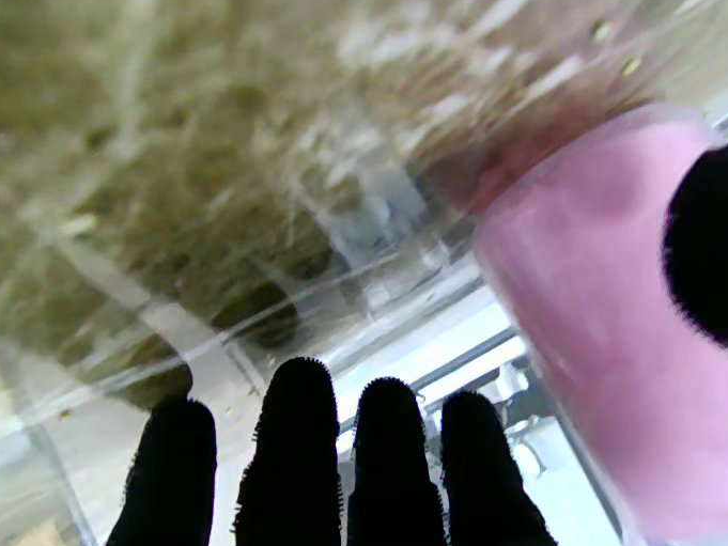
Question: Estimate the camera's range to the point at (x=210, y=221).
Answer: 3 inches

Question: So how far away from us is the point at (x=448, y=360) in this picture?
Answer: 16 inches

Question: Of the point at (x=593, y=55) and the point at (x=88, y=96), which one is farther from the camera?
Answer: the point at (x=593, y=55)

